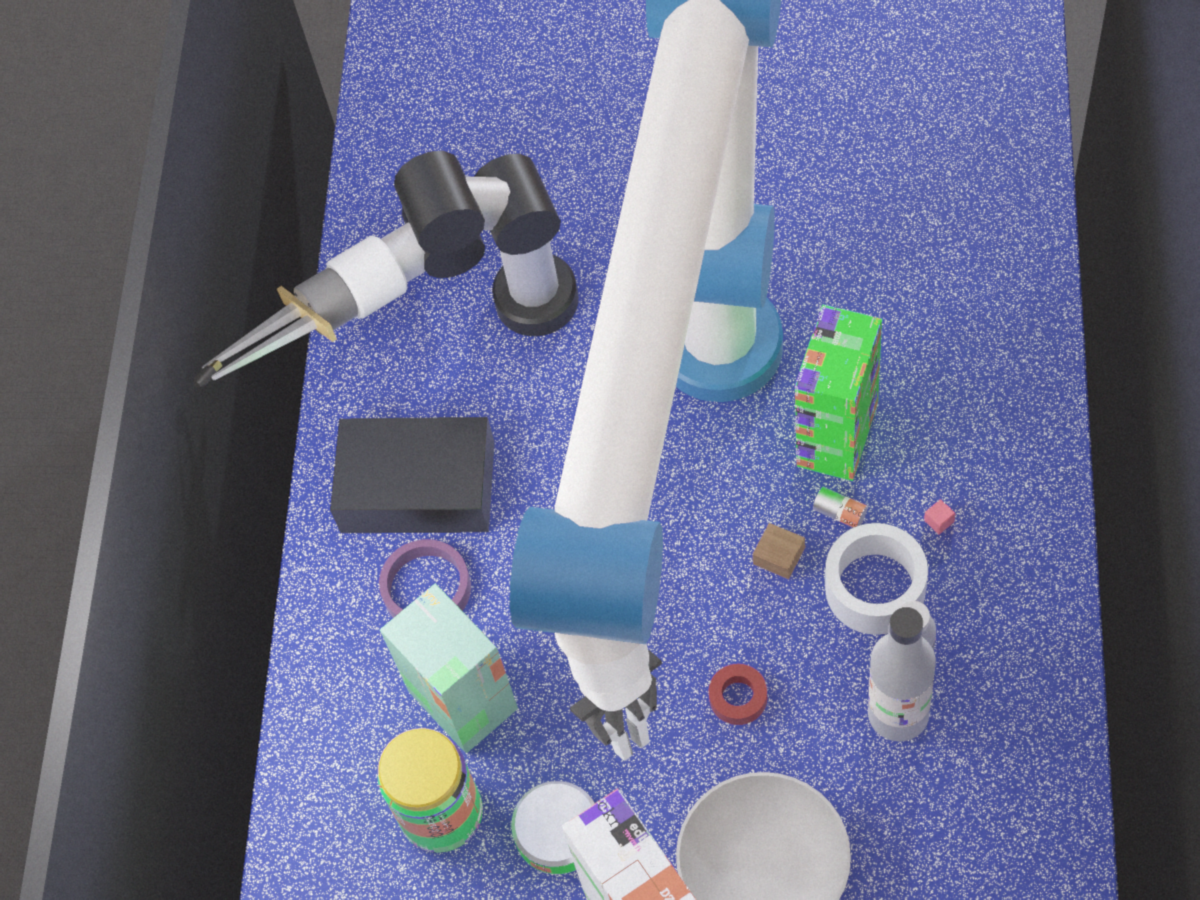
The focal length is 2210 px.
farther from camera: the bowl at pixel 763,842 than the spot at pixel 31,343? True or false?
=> False.
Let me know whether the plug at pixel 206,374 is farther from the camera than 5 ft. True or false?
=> True.
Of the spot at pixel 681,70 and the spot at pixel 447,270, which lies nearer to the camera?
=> spot at pixel 681,70
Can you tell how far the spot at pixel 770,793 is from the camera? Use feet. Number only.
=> 7.0
